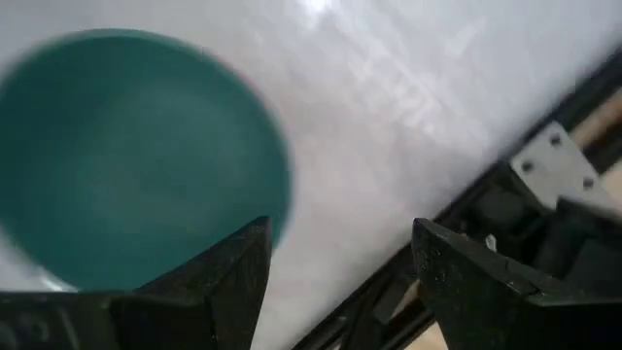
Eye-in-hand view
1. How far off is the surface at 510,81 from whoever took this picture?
26.0 cm
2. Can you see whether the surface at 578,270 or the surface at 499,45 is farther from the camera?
the surface at 499,45
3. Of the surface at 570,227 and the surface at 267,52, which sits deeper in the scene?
the surface at 267,52
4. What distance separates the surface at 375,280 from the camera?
29.4 cm
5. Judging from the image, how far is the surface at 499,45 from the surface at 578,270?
18.0 cm
